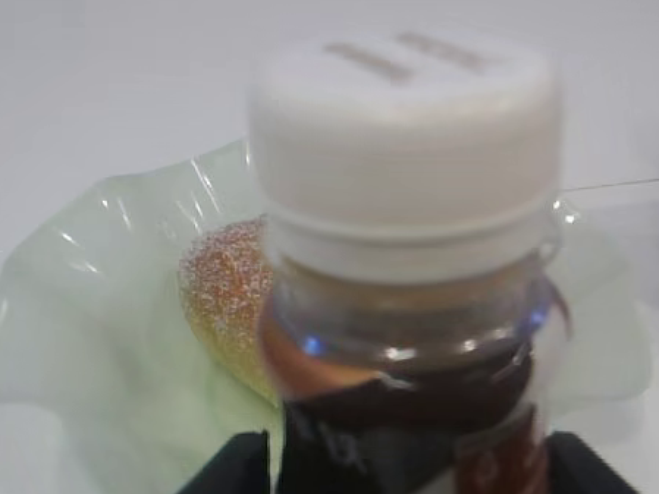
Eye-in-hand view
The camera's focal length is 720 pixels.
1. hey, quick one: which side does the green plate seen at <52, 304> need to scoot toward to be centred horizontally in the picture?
Right.
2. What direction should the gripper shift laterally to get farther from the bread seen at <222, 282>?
Right.
